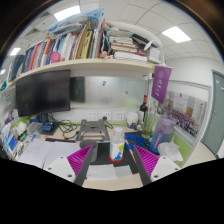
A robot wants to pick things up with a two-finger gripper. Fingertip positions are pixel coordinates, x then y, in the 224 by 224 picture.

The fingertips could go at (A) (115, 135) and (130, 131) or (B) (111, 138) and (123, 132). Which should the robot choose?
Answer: B

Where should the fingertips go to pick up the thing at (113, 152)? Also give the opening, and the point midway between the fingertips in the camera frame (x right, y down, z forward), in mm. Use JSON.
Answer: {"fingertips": [[111, 134], [125, 136]], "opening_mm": 60, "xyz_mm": [24, 102, 360]}

